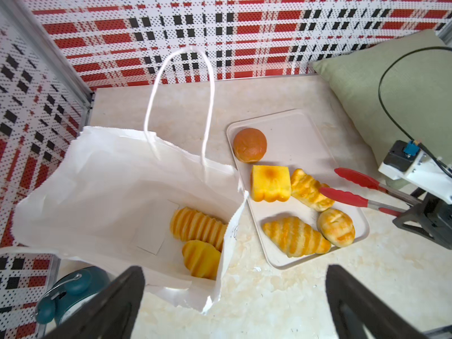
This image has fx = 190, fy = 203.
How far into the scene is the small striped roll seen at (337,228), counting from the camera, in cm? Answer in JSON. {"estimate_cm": 41.3}
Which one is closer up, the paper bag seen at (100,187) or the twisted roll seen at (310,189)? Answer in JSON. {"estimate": "paper bag"}
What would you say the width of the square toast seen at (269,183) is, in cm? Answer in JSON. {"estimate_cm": 9.3}
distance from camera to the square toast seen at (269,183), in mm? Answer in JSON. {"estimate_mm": 446}
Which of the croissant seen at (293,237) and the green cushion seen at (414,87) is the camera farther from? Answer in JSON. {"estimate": "green cushion"}
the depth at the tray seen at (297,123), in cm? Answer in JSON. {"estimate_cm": 58.8}
